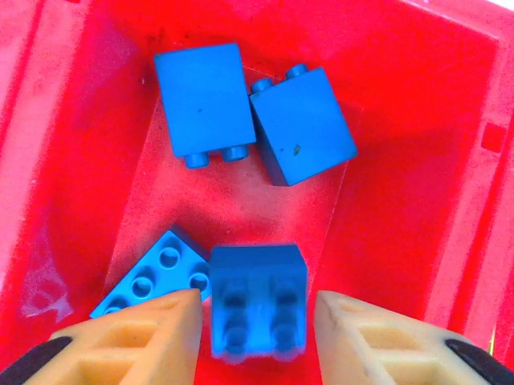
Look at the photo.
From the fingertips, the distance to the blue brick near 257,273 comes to 0.9 cm.
